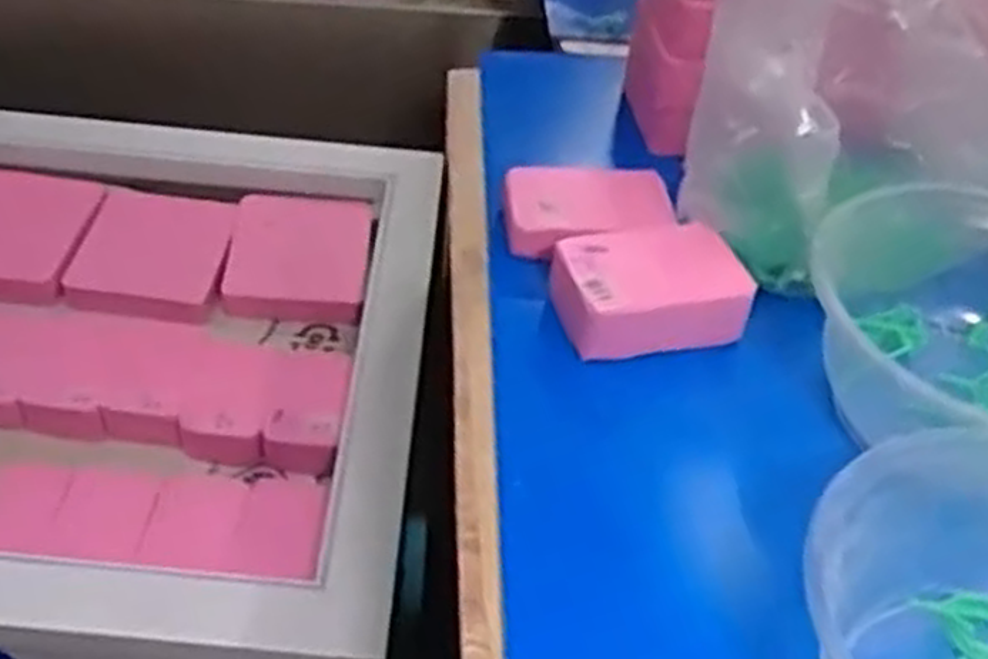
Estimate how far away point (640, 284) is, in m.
0.433
